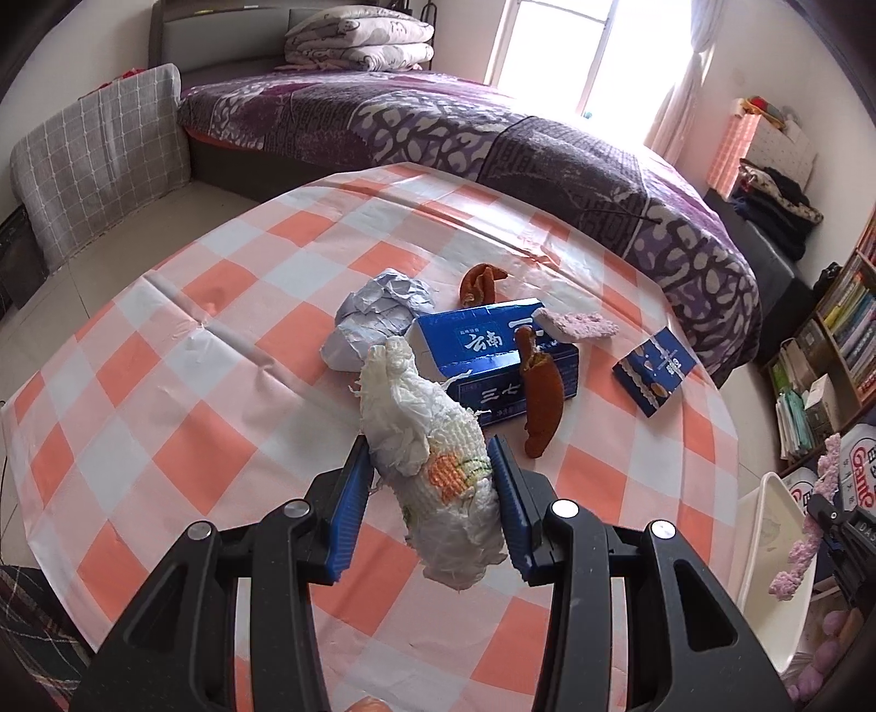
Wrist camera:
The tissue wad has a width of 3.6 cm.
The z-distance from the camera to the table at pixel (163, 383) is 18.3 cm.
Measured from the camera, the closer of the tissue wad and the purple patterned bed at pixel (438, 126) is the tissue wad.
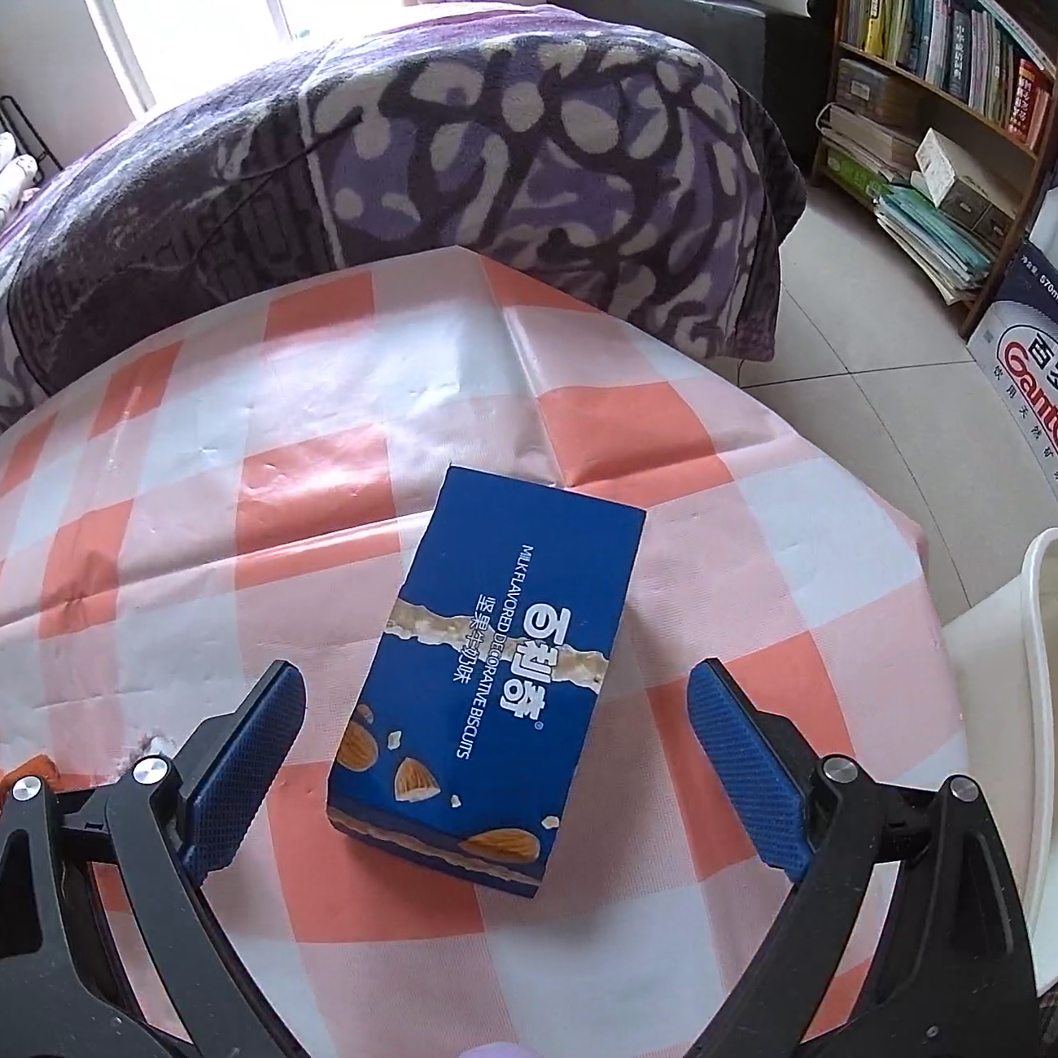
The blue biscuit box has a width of 5.3 cm.
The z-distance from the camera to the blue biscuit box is 11.2 cm.
